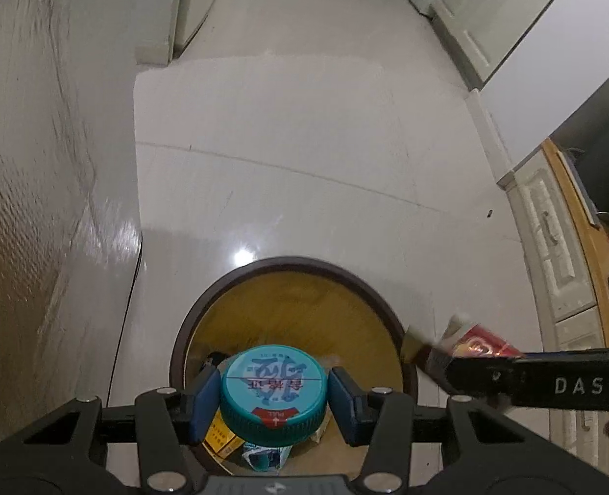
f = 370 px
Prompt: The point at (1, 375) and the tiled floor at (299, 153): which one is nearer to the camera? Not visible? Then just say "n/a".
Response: point at (1, 375)

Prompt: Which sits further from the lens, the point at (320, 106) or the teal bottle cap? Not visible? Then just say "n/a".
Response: point at (320, 106)

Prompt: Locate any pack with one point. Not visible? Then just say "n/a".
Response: (471, 344)

